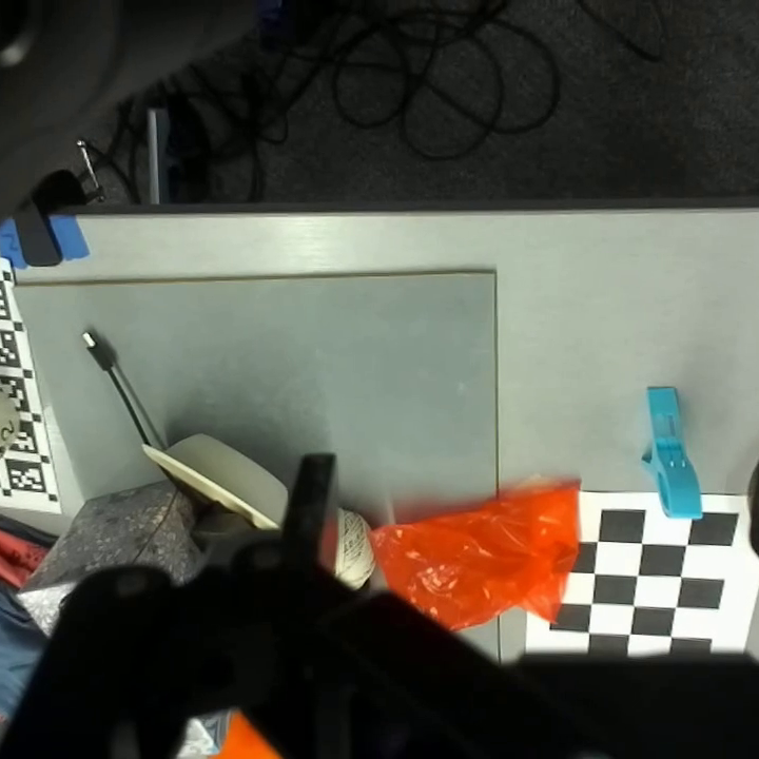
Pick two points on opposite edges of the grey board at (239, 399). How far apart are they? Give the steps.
True size ~ 42.0 cm
Endpoints: (52, 405), (494, 393)
Size in the image = sqrt((494 - 52)**2 + (405 - 393)**2) = 442 px
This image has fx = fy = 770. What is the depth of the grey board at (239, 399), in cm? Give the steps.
Distance from the camera = focal length * true size / size in the image = 770 * 42.0 / 442 = 73.2 cm
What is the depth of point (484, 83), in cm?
128.0
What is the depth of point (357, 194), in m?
1.386
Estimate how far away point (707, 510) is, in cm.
69.8
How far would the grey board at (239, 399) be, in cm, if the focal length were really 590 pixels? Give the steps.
Distance from the camera = focal length * true size / size in the image = 590 * 42.0 / 442 = 56.1 cm
